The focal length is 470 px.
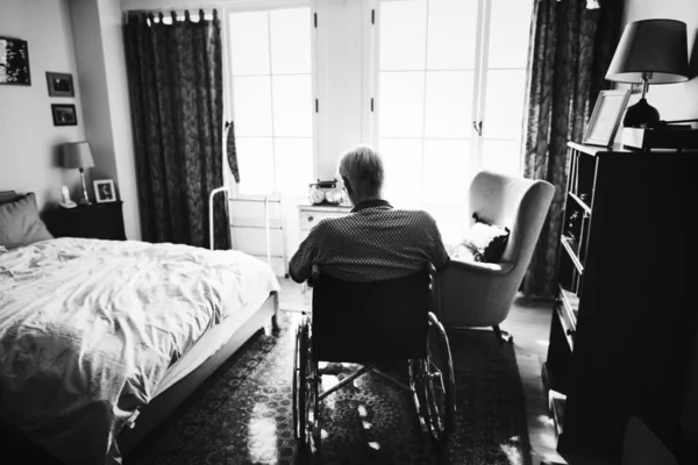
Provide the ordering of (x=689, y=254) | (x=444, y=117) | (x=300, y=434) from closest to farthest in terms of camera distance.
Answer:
1. (x=689, y=254)
2. (x=300, y=434)
3. (x=444, y=117)

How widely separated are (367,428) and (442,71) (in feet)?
9.41

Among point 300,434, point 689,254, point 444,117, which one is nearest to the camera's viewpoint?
point 689,254

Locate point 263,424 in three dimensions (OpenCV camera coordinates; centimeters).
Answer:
(-41, 92, 224)

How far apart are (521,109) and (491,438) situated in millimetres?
2577

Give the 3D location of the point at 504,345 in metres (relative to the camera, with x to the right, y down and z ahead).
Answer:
(1.00, 0.73, 3.02)

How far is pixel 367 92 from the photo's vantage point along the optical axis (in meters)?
4.00

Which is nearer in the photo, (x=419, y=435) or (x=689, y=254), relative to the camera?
(x=689, y=254)

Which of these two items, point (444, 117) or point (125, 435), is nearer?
point (125, 435)

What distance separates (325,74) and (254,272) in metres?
2.02

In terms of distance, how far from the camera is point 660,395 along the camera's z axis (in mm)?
1833

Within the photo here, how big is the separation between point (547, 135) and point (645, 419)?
2244mm

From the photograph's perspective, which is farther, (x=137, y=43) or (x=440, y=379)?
(x=137, y=43)

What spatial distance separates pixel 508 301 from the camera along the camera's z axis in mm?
2857

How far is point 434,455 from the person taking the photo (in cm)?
203

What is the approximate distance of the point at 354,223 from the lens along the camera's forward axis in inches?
70.6

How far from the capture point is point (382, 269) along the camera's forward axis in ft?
5.94

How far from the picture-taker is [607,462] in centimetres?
193

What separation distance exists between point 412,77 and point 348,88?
0.55m

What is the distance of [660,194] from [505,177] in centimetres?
149

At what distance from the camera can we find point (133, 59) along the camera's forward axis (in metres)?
4.35

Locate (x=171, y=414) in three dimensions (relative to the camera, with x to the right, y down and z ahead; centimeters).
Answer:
(-87, 90, 230)

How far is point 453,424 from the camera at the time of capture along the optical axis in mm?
1896
